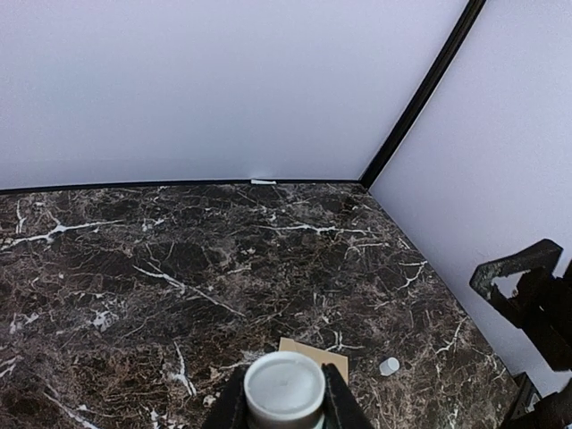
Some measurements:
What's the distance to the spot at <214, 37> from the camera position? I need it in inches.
The spot at <214, 37> appears at a camera distance of 16.4 in.

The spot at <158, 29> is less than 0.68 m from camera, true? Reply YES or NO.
YES

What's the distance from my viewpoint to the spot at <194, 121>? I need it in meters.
The estimated depth of the spot at <194, 121> from the camera is 0.512 m.

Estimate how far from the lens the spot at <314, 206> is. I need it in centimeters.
Seen from the camera, the spot at <314, 206> lies at a depth of 67.8 cm.

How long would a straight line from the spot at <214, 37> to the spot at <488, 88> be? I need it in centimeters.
Measured in 3D, the distance from the spot at <214, 37> to the spot at <488, 88> is 64.6 cm.

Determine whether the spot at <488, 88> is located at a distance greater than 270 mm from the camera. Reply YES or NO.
YES

